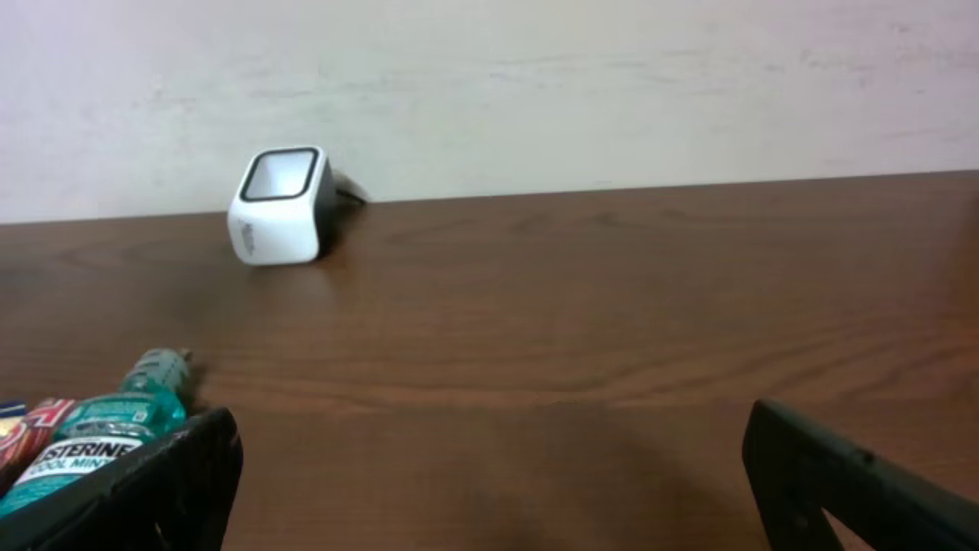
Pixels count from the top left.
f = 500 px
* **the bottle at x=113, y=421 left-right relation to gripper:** Left
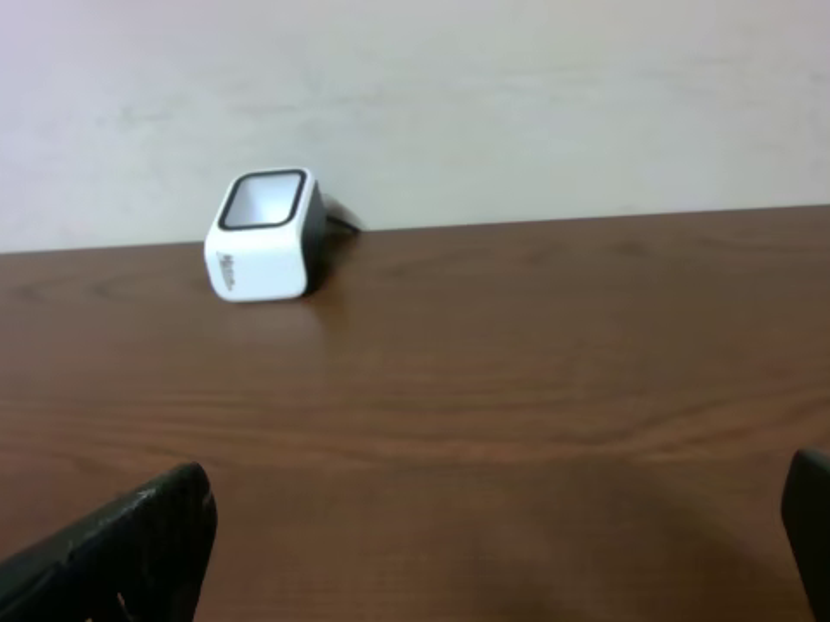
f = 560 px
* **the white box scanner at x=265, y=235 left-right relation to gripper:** Left
